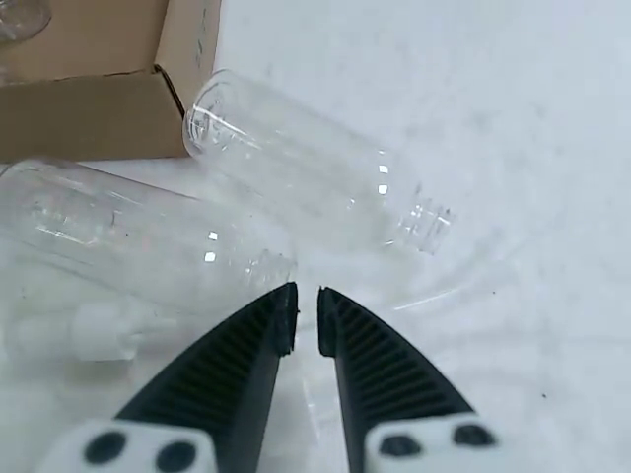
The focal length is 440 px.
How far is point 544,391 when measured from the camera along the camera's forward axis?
162 mm

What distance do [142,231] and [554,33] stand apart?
9.15 inches

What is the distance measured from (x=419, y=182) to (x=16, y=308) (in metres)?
0.178

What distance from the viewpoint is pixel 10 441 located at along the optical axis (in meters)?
0.156

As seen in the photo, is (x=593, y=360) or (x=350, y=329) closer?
(x=350, y=329)

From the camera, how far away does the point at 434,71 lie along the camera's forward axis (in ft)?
0.759

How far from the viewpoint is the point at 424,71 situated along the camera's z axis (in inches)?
9.11

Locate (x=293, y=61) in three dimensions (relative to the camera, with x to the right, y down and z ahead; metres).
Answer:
(-0.016, -0.092, 0.234)

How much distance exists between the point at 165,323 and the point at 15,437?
64 mm

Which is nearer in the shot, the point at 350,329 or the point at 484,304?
the point at 350,329

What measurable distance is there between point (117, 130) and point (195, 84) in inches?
1.56

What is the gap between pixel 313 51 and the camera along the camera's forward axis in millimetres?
237

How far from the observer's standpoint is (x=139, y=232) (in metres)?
0.192

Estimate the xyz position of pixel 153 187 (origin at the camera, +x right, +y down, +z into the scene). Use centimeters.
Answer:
(-7.7, -2.2, 20.3)

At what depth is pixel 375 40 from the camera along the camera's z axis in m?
0.238

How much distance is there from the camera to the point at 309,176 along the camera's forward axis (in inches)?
8.05

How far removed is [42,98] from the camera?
6.84 inches

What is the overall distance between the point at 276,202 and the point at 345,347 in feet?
0.330

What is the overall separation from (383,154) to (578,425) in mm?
133

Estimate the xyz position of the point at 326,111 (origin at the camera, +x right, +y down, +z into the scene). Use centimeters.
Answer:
(0.2, -6.2, 22.0)

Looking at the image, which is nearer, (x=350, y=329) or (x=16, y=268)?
(x=350, y=329)
